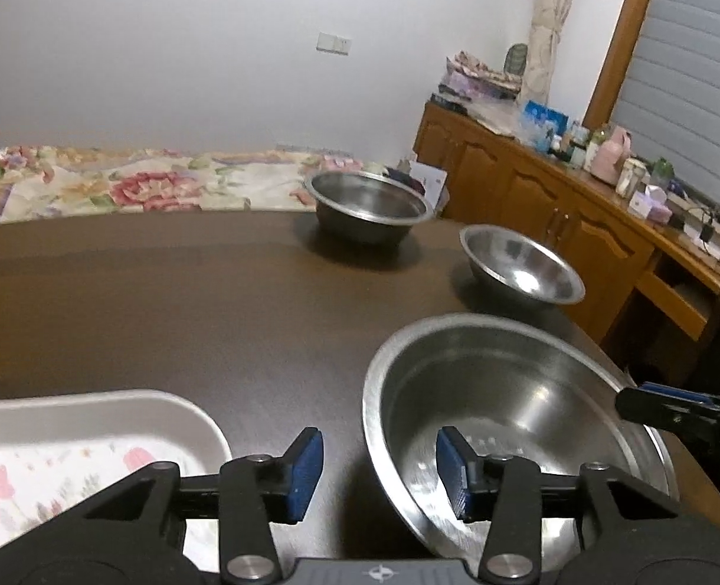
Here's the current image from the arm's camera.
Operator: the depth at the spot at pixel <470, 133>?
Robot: 192.1 centimetres
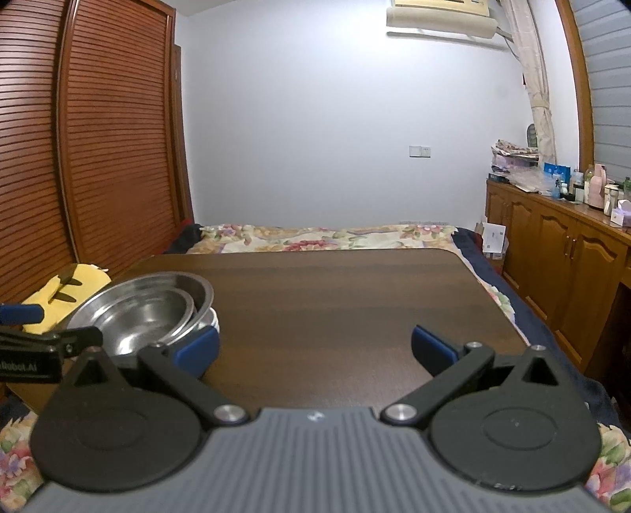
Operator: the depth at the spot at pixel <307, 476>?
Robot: 3.7 centimetres
